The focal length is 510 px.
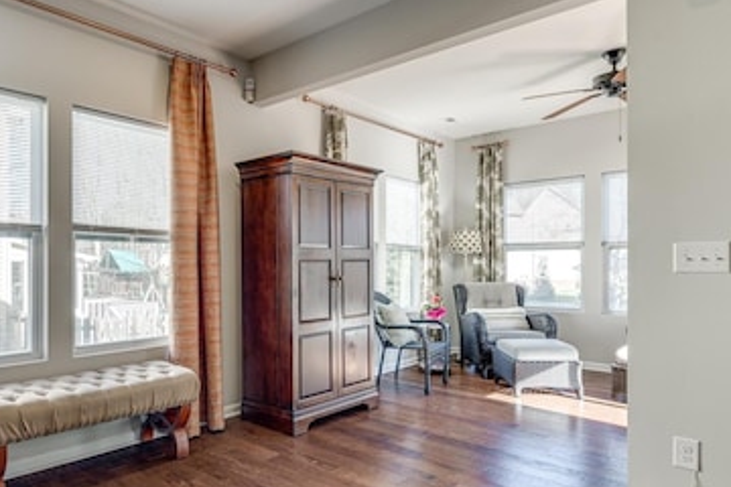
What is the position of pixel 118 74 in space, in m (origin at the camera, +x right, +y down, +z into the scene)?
(-1.57, -1.07, 2.99)

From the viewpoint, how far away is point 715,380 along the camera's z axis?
92.9 inches

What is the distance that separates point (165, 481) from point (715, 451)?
2.48m

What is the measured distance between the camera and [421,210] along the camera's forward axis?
20.8ft

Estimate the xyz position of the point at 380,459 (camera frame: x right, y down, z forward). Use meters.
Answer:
(0.06, 1.29, 3.02)

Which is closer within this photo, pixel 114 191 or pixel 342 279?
pixel 114 191

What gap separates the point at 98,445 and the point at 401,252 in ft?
13.2

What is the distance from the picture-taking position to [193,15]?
3.20m

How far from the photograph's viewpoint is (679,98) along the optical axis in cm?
247

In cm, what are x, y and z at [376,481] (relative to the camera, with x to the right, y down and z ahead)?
(3, 128, 270)

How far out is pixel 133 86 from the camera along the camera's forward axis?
3065 mm

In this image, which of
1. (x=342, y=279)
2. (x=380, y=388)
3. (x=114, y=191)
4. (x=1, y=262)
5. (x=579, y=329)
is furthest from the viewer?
(x=579, y=329)

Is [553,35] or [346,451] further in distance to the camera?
[553,35]

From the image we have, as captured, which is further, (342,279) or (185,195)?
(342,279)

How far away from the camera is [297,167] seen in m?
3.49

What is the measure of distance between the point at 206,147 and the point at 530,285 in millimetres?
4495

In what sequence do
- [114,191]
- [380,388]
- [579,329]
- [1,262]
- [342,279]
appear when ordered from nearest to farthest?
1. [1,262]
2. [114,191]
3. [342,279]
4. [380,388]
5. [579,329]

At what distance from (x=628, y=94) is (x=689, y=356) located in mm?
1153

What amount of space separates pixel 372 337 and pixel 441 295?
2.50 meters

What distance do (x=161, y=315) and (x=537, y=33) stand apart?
321cm

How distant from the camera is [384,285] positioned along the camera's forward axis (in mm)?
5674

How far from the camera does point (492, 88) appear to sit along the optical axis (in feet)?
16.5

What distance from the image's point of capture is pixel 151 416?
3018mm
